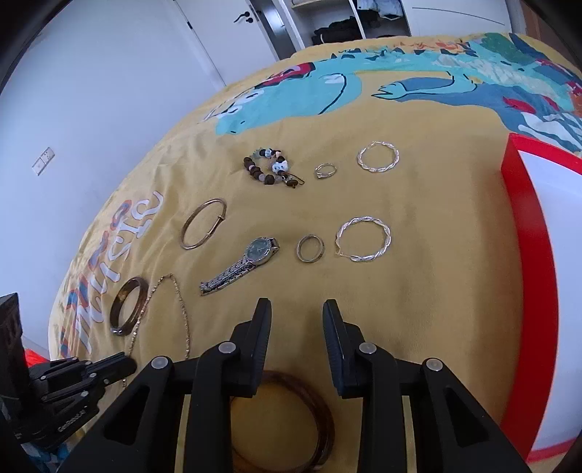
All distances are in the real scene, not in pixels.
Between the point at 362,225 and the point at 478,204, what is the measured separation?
0.09 m

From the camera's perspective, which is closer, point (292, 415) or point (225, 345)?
point (225, 345)

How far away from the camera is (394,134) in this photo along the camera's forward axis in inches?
7.62

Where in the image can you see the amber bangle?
[326,422]

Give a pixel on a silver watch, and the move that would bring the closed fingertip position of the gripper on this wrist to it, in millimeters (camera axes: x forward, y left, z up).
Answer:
(242,266), offset (45, 44, 22)

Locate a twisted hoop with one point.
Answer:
[364,240]

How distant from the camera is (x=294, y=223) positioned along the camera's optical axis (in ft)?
0.59

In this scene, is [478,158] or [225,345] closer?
[225,345]

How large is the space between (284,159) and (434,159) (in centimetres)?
15.2

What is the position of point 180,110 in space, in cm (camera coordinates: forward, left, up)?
(150.3, 100.9, 120.4)

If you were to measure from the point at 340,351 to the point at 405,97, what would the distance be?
0.31m

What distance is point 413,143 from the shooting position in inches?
6.94

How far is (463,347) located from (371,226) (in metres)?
0.10

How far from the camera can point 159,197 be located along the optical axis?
313mm

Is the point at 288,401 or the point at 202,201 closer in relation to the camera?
the point at 288,401

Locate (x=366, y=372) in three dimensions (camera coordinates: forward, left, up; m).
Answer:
(0.068, -0.025, -0.044)

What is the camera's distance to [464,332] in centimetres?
8.8

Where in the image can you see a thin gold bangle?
(204, 229)

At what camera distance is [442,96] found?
0.668 feet

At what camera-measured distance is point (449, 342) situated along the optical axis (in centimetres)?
8.9

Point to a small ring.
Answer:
[326, 170]

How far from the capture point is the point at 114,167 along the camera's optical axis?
1.08 meters

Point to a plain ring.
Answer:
(310,248)
